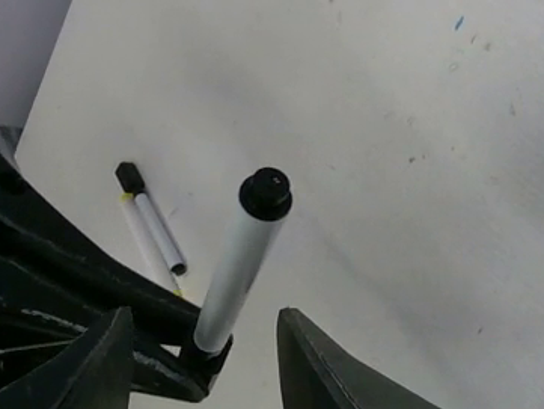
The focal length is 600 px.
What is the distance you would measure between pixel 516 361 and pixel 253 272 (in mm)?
169

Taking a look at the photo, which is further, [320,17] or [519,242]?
[320,17]

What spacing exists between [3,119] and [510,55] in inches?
21.69

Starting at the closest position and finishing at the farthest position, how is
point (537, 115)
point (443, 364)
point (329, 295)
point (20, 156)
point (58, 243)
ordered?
1. point (58, 243)
2. point (537, 115)
3. point (443, 364)
4. point (329, 295)
5. point (20, 156)

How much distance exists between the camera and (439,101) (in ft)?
0.904

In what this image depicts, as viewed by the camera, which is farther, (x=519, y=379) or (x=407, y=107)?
(x=407, y=107)

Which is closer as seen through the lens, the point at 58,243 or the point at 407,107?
the point at 58,243

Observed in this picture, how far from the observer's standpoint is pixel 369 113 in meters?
0.302

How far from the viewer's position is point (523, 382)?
0.805ft

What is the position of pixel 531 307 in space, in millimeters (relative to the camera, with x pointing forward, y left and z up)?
(245, -102, -40)

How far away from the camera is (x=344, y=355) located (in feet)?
0.355

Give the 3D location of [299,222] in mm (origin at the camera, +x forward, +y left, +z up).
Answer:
(329, -14, -10)

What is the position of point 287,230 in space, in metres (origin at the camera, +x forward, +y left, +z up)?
(0.335, -0.008, -0.014)

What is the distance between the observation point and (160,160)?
423mm

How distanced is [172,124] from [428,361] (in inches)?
9.28

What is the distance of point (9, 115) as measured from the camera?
63.5 centimetres

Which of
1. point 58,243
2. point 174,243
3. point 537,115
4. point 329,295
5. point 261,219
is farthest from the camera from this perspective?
point 174,243

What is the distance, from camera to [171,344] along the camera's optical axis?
168 mm

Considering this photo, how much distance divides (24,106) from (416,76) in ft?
1.623

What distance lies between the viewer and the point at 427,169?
0.278 m

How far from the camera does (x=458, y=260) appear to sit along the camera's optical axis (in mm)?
266

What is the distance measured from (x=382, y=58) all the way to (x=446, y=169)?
67mm

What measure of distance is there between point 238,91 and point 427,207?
147 mm
